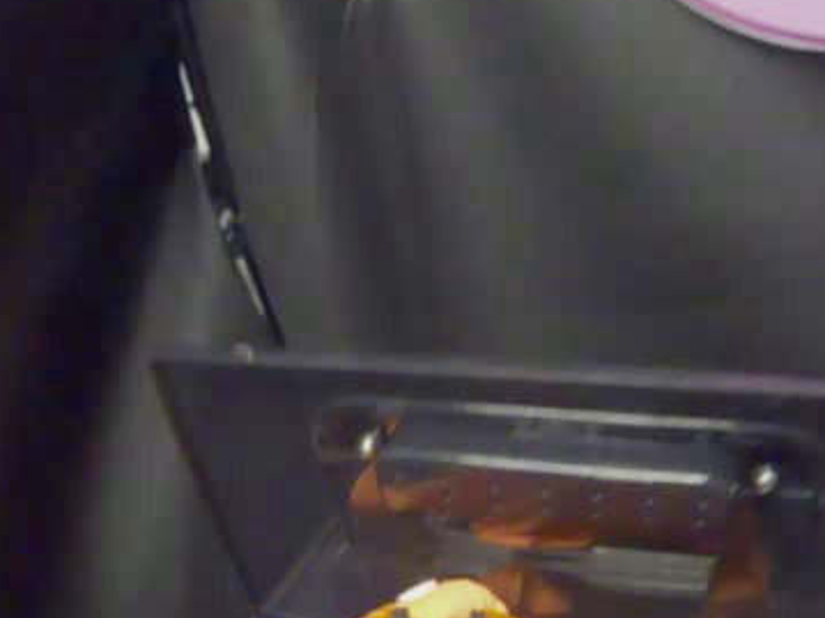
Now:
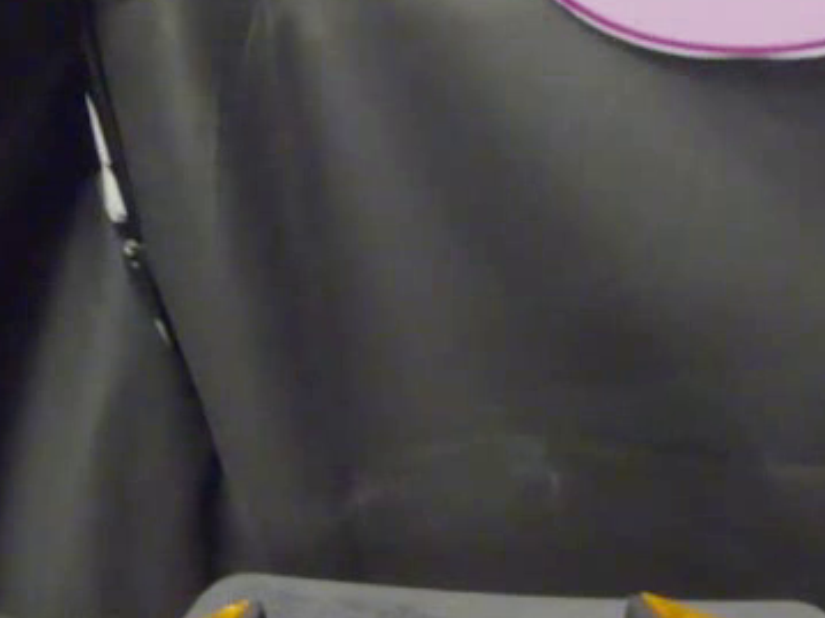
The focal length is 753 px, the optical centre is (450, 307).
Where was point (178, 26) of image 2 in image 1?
[274, 8]
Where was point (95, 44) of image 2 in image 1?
[188, 25]
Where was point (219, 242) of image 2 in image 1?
[321, 227]
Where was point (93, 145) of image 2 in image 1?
[189, 130]
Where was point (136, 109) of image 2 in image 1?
[232, 90]
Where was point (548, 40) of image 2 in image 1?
[653, 23]
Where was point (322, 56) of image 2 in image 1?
[423, 33]
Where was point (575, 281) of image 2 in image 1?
[676, 267]
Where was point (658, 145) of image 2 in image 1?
[766, 136]
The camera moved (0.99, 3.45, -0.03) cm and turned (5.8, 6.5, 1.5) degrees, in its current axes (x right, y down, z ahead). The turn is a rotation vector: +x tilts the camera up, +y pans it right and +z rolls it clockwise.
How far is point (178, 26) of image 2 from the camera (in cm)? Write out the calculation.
Same point in image 1: (274, 8)
Lens distortion: too large to triangulate
Depth ≈ 37.0 cm
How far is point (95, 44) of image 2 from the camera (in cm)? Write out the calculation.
Same point in image 1: (188, 25)
Lens distortion: too large to triangulate
Depth ≈ 38.2 cm
